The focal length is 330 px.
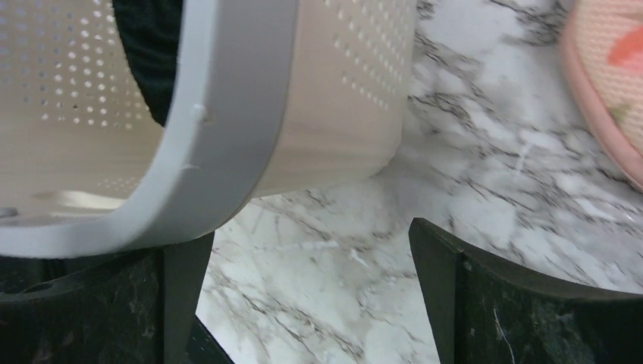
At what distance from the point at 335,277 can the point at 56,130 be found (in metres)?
0.218

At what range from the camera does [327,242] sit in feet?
0.888

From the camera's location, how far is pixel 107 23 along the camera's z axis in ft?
0.747

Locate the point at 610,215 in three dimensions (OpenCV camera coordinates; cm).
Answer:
(16.3, 1.8, 18.4)

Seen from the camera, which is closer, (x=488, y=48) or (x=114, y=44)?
(x=488, y=48)

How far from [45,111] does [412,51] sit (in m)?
0.242

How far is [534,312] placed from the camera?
0.207 ft

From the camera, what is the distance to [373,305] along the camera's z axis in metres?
0.254

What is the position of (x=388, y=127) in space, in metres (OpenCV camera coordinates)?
(0.037, -0.033, 0.191)

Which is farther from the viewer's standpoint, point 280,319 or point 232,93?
point 280,319

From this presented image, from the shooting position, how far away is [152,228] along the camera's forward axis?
0.077 metres

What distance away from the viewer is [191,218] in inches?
3.26

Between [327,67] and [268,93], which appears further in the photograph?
[327,67]

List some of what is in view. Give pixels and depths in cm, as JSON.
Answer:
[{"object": "slotted basket", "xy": [227, 114], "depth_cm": 6.9}]

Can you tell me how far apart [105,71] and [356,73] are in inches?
7.68

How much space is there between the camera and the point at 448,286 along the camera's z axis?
10.5 centimetres

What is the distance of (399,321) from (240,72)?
22.9 cm

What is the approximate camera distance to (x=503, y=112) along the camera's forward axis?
0.208 m
